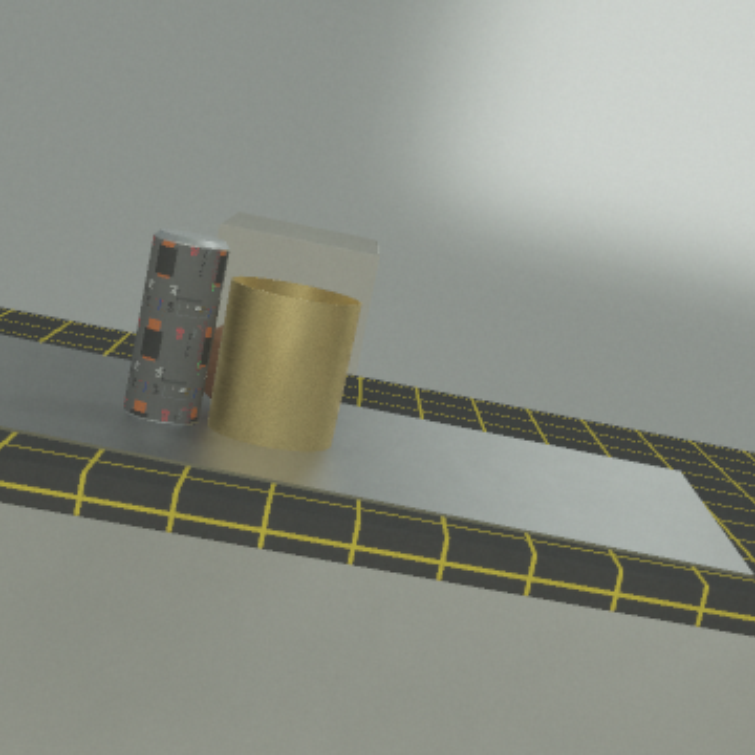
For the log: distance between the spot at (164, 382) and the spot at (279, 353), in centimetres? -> 8.2
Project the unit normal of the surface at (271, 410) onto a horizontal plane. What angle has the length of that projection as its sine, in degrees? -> 89
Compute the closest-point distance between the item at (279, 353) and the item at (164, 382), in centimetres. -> 0.7
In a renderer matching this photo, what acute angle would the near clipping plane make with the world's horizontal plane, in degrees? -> 81
